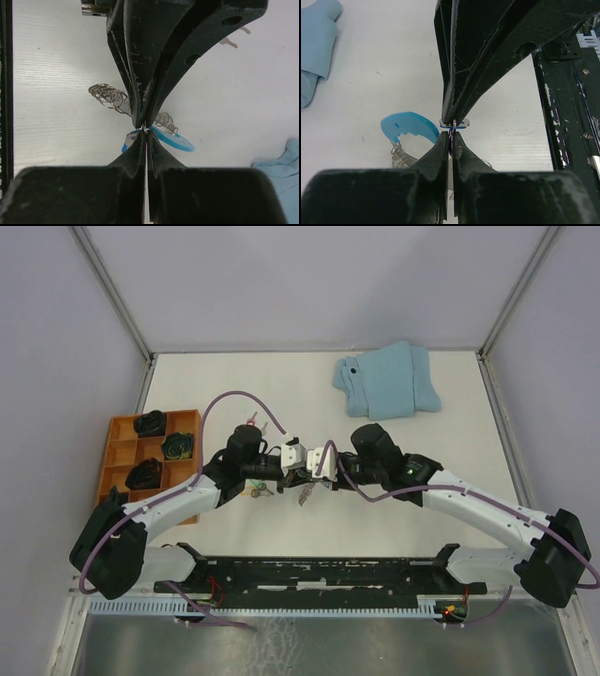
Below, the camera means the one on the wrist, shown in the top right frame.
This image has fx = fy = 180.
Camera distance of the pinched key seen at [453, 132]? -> 13.6 cm
